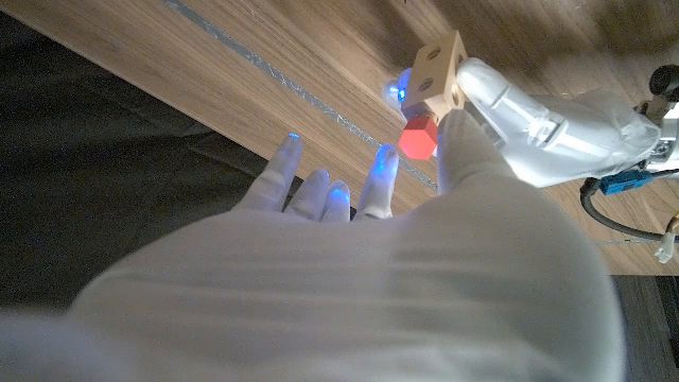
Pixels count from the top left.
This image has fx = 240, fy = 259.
Depth difference? the surface at (255, 176) vs. the surface at (279, 110). Use centimetres. Answer: 14 cm.
how far away is the surface at (84, 145) from the camera in this shot
Use centimetres. Answer: 41 cm.
I want to know how far the surface at (138, 123) is from the camera. Use centimetres. Answer: 46 cm.
From the surface at (307, 86), how far is the surface at (84, 145), in centimetres? Answer: 41 cm.
Would you say the surface at (136, 232) sits under 74 cm away from the camera? (Y/N) Answer: Y.
The surface at (136, 232) and the surface at (342, 67): distance, in centimetres? Answer: 45 cm.
Say the depth of the surface at (307, 86). Use centimetres. Answer: 36 cm.
